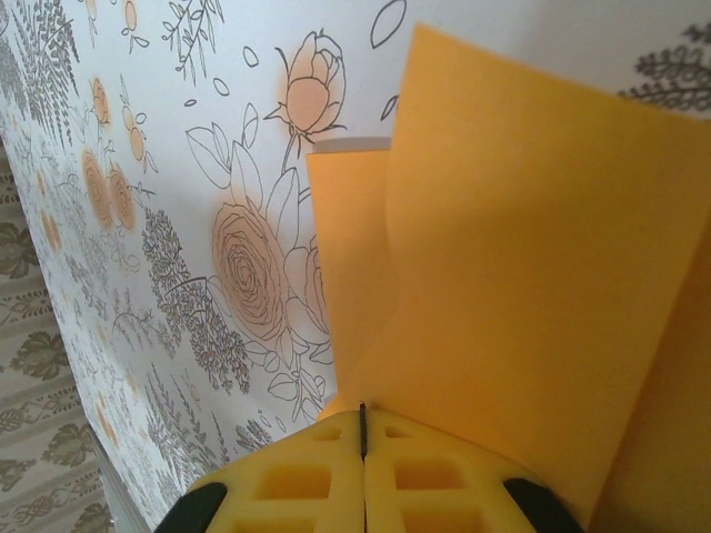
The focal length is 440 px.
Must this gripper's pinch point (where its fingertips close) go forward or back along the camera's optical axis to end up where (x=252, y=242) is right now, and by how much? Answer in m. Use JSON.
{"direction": "forward", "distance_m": 0.019}

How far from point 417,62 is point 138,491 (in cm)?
45.8

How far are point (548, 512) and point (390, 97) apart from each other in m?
0.062

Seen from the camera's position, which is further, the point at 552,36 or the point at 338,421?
the point at 338,421

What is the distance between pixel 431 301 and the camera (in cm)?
7.0

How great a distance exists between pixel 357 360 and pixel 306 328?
0.063 feet

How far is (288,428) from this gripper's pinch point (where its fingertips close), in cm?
4.1

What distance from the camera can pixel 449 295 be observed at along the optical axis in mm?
67

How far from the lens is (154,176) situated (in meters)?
0.152

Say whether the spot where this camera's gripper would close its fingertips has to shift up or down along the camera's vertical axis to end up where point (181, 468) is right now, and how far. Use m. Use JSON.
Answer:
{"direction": "down", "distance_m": 0.078}

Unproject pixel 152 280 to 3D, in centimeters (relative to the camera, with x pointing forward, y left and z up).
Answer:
(18.6, 8.9, -0.6)

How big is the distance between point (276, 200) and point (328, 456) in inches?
2.21

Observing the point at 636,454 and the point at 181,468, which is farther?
the point at 181,468

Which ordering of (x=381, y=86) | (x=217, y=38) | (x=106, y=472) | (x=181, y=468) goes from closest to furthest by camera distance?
1. (x=381, y=86)
2. (x=217, y=38)
3. (x=181, y=468)
4. (x=106, y=472)

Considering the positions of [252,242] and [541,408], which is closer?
[541,408]

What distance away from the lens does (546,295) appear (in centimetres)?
5.6

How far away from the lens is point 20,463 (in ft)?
1.839

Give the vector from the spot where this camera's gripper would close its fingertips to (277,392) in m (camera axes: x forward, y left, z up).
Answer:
(0.032, 0.025, -0.001)

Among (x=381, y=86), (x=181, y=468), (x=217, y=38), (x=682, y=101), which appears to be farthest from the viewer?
(x=181, y=468)

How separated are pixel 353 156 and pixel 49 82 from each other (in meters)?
0.244

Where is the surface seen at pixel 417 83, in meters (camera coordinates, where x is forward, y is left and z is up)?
(0.062, -0.008, 0.026)

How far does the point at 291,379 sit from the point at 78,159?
7.64 inches

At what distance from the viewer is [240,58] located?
0.311ft

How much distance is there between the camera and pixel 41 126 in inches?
11.01

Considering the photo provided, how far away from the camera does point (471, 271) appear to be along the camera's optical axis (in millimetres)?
63

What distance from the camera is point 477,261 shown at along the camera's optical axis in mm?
62

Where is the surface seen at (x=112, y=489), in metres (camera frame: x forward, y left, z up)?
(0.556, 0.319, -0.289)
